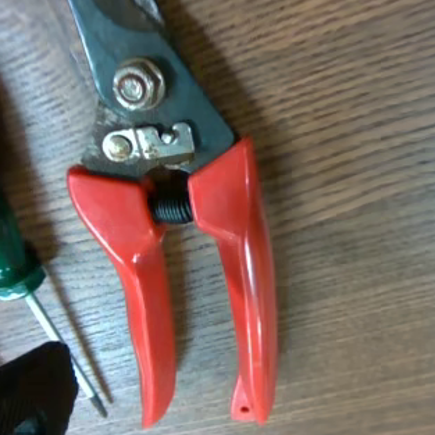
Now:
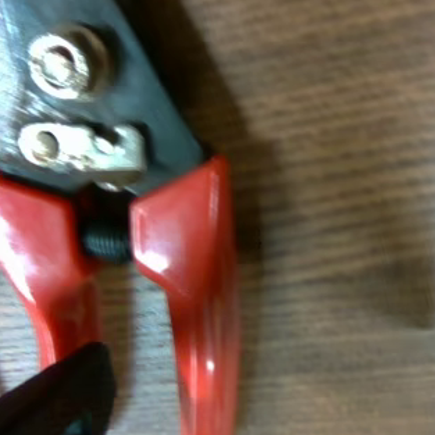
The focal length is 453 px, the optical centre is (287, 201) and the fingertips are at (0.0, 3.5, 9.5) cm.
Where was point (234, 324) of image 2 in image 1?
[269, 262]
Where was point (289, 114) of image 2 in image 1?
[290, 100]
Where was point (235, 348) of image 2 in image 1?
[272, 281]
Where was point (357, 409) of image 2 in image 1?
[370, 322]
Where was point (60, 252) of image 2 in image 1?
[139, 222]
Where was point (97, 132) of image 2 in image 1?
[160, 130]
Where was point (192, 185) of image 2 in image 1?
[230, 159]
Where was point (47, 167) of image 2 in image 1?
[121, 162]
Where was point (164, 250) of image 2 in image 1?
[215, 210]
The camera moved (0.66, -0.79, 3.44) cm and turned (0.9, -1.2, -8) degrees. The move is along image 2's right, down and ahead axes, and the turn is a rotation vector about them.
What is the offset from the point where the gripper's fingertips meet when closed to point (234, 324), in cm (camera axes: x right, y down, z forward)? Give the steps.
Same point in image 1: (269, 262)
Lens distortion: small
Corrected for the turn = (269, 262) rotated by (-0.9, 1.2, 8) degrees = (270, 267)
Shift in y = 267 − 324 = -57 px
Pixels from centre = 267 − 201 = 66 px
Depth = (focal length × move down − pixels from centre × move ahead) / shift = (453 × (-0.79) − 66 × 3.44) / (-57) = (-357.87 − 227.04) / (-57) = -584.91 / (-57) = 10.3 cm
Right of the camera = (x − centre x) × depth / focal length = (234 − 287) × 10.3 / 453 = -1.2 cm
Down from the camera = (y − centre y) × depth / focal length = (324 − 201) × 10.3 / 453 = 2.8 cm
From the fingertips = (right, down, depth) − fingertips = (-1.2, 2.8, 10.3) − (0.0, 3.5, 9.5) = (-1.2, -0.7, 0.8) cm
If I closed now, would that point be between the fingertips? maybe
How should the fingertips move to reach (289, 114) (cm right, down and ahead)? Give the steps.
Same point in image 1: (290, 100)
Lens distortion: small
Corrected for the turn = (290, 100) rotated by (-0.9, 1.2, 8) degrees = (313, 109)
Shift in x = 313 − 289 = 24 px
Pixels from centre = 313 − 287 = 26 px
Depth = (focal length × move right − pixels from centre × move ahead) / shift = (453 × 0.66 − 26 × 3.44) / 24 = (298.98 − 89.44) / 24 = 209.54 / 24 = 8.7 cm
Right of the camera = (x − centre x) × depth / focal length = (289 − 287) × 8.7 / 453 = 0.0 cm
Down from the camera = (y − centre y) × depth / focal length = (114 − 201) × 8.7 / 453 = -1.7 cm
From the fingertips = (right, down, depth) − fingertips = (0.0, -1.7, 8.7) − (0.0, 3.5, 9.5) = (0.0, -5.2, -0.8) cm
If I closed now, would that point be between the fingertips? no
